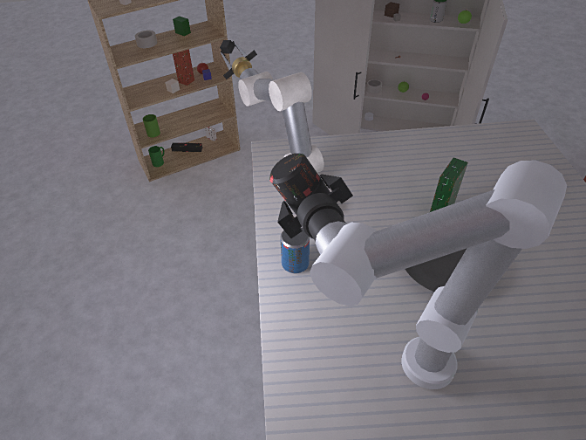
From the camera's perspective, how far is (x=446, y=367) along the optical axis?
100.0 centimetres

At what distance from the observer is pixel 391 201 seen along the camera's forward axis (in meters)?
1.403

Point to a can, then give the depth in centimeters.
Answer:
[295,252], 115.1 centimeters

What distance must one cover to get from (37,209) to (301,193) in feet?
7.541

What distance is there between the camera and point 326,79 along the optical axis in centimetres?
279.8

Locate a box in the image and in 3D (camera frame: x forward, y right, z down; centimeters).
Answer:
(449, 184), at (122.2, 40.1, -9.1)

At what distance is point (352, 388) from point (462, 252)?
0.492 meters

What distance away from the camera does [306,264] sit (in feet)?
3.967

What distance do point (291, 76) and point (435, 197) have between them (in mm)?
509

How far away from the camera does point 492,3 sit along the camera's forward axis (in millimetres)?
2290

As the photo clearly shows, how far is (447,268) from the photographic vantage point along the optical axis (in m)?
1.221

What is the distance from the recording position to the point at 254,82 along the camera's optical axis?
4.602ft

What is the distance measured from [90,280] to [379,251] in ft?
6.431

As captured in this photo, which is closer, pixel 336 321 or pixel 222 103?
pixel 336 321

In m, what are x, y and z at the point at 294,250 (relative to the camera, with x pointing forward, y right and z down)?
(1.144, 0.003, 0.074)

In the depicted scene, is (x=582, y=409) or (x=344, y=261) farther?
(x=582, y=409)

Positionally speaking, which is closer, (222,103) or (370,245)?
(370,245)

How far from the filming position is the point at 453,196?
1288 millimetres

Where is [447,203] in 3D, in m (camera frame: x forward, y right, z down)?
(1.264, 0.411, -0.043)

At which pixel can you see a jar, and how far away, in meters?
[296, 180], 0.852 meters
